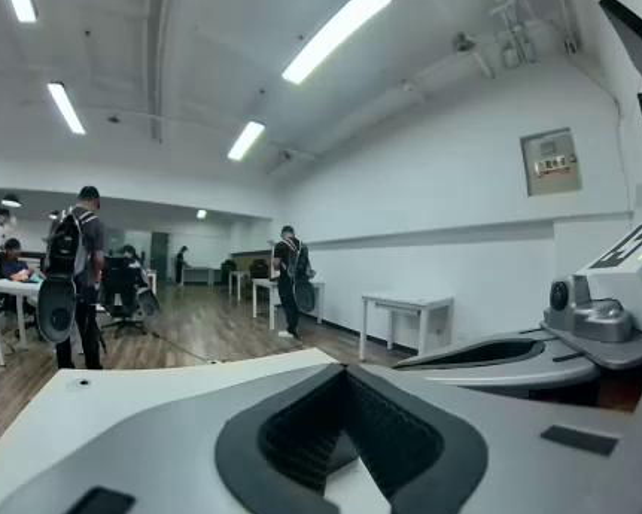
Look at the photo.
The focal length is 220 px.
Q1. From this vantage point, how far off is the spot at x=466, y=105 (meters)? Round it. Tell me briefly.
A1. Looks like 1.8 meters.

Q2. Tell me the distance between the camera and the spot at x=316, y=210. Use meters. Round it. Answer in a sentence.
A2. I'd estimate 4.0 meters.

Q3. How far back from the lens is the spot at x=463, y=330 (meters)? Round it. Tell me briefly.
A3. Estimated at 2.0 meters.

